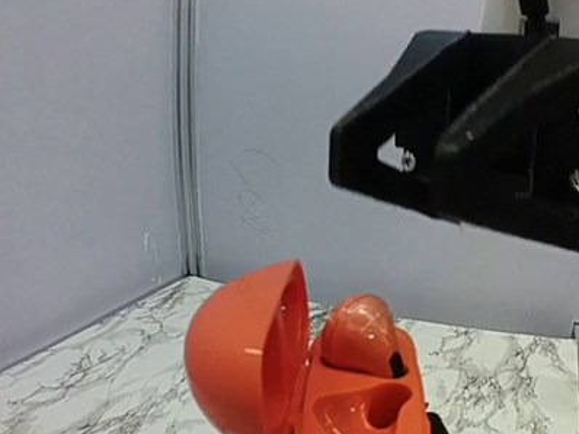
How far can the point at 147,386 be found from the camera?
0.587m

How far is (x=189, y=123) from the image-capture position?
935 millimetres

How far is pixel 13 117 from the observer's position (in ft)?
2.034

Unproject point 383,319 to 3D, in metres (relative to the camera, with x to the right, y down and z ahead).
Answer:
(0.017, 0.019, 0.088)

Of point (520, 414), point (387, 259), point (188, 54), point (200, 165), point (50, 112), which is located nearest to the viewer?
point (520, 414)

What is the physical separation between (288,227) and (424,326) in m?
0.305

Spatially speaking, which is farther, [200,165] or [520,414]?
[200,165]

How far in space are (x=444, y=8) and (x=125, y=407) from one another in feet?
2.283

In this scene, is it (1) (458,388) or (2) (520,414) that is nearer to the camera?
(2) (520,414)

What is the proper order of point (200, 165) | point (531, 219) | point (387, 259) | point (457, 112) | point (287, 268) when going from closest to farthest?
1. point (287, 268)
2. point (531, 219)
3. point (457, 112)
4. point (387, 259)
5. point (200, 165)

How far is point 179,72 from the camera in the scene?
0.902 metres

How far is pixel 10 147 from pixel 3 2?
20.4 centimetres

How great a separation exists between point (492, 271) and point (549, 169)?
64.3cm

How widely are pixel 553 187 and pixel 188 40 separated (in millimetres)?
871

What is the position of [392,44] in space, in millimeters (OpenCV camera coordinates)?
(155, -266, 713)

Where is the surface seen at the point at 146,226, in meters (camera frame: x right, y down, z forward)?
(-0.267, 0.020, 0.892)

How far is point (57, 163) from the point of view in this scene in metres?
0.702

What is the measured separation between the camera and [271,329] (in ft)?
0.240

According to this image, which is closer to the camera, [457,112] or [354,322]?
[354,322]

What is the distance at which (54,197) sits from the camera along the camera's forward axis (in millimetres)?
705

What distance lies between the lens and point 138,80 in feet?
2.705

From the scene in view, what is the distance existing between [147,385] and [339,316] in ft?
1.876

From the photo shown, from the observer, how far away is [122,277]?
0.850 m
